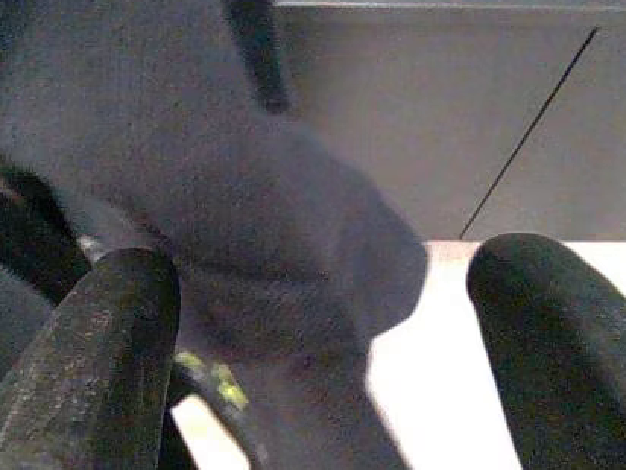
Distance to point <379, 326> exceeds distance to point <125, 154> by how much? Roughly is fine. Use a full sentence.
The range offset of point <379, 326> beyond point <125, 154> is 6cm.
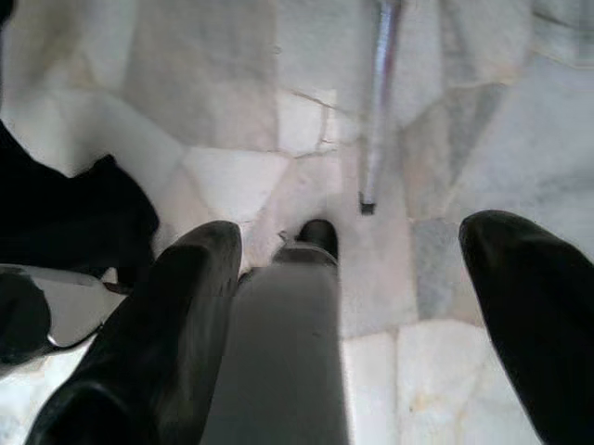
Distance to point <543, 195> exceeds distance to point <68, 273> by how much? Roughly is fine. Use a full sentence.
The range offset of point <543, 195> beyond point <68, 273> is 17cm.
